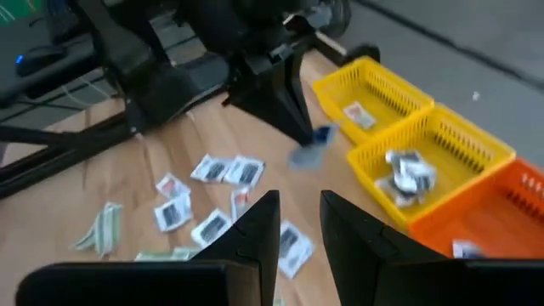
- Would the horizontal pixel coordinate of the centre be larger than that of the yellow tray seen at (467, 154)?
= no
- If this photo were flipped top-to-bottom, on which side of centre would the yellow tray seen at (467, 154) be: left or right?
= right
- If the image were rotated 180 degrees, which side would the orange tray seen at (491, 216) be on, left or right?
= left
